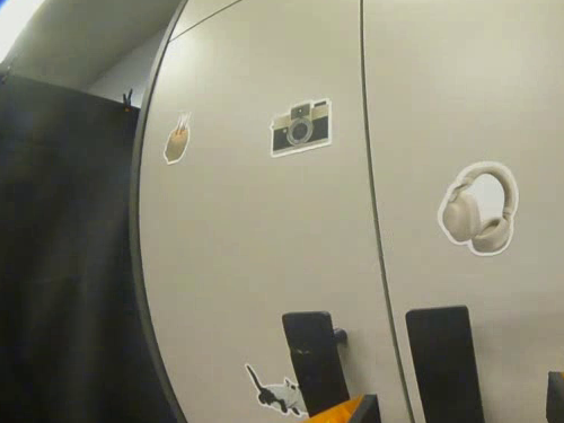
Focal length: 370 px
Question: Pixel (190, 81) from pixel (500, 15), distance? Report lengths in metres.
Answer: 0.291 m or so.

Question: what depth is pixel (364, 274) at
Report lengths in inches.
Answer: 8.0 in from the camera.

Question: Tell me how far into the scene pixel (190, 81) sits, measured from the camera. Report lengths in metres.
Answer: Depth: 0.350 m.

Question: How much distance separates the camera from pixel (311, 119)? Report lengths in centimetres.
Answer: Looks like 23.9 cm.

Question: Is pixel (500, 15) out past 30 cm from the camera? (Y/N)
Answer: N

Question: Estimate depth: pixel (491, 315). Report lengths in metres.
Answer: I'd say 0.154 m.

